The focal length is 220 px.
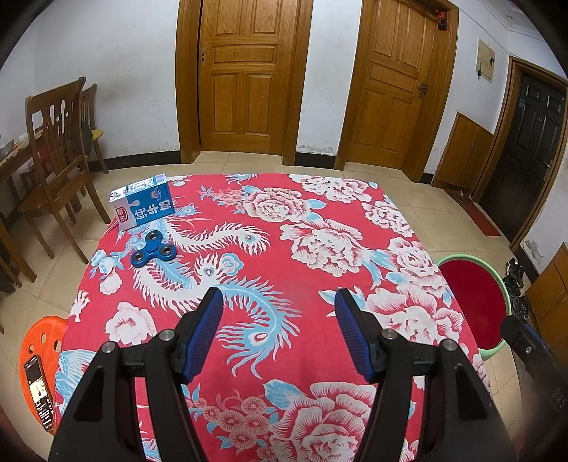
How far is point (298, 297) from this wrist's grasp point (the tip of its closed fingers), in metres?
0.131

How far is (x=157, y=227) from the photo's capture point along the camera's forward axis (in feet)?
1.056

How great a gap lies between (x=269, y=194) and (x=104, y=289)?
33.0 cm

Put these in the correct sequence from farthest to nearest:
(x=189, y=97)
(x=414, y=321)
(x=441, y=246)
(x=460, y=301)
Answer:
(x=189, y=97), (x=441, y=246), (x=460, y=301), (x=414, y=321)

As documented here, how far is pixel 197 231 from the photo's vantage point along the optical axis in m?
0.322

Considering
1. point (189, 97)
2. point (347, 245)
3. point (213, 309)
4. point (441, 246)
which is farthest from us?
point (189, 97)

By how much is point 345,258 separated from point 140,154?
2.061m

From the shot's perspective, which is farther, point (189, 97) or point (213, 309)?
point (189, 97)

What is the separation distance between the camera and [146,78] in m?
1.149

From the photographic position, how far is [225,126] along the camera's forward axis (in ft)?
5.819

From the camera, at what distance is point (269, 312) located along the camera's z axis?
0.236 m

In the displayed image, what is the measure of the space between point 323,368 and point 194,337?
16.7cm

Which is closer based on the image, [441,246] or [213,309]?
[213,309]

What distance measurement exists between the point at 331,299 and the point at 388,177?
1986mm

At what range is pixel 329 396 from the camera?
0.166 meters

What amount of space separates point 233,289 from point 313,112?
5.341 feet

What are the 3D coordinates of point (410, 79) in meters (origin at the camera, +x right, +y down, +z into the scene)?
(1.216, -1.466, 1.396)

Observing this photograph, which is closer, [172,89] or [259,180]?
[259,180]

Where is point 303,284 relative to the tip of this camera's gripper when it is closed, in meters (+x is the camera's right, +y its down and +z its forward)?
(0.028, 0.026, 0.138)

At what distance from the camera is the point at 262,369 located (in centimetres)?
18.6

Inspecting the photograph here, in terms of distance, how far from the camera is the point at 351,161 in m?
2.004

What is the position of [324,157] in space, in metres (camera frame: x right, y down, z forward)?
(0.369, -0.662, 1.761)

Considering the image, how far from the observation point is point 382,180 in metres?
1.800

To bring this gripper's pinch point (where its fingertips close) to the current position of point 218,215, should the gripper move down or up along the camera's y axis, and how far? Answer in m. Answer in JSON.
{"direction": "up", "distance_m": 0.067}

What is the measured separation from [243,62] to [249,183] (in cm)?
163.2

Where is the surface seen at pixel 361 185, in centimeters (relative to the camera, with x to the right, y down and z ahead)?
(18.9, -11.6, 48.1)

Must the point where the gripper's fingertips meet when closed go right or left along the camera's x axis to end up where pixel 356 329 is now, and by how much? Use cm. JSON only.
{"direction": "right", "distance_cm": 3.2}
